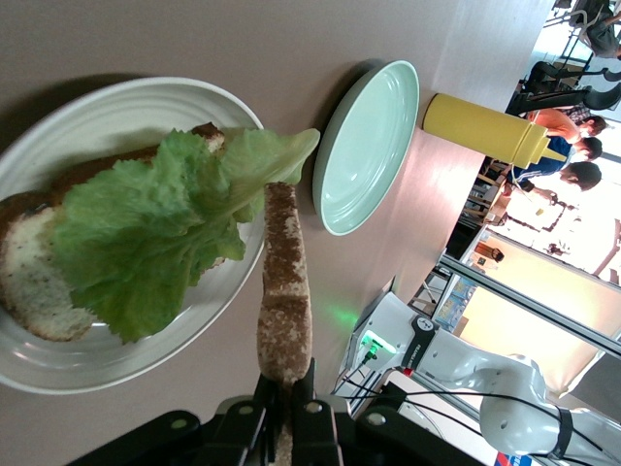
(1) How far back from the lens is the point at (356, 176), in inches?
Solution: Close to 18.0 inches.
(2) How far back from the lens is the point at (315, 251), in inches?
Solution: Close to 18.6 inches.
(3) How far back from the lens is the point at (439, 100), in inches?
Solution: Close to 22.4 inches.
(4) How far back from the lens is the point at (272, 334), in inches?
Solution: Close to 5.1 inches.
(5) How far back from the lens is the point at (97, 430), in inches?
Solution: Close to 11.6 inches.
(6) How far back from the lens is the point at (312, 372), in inches?
Solution: Close to 5.8 inches.
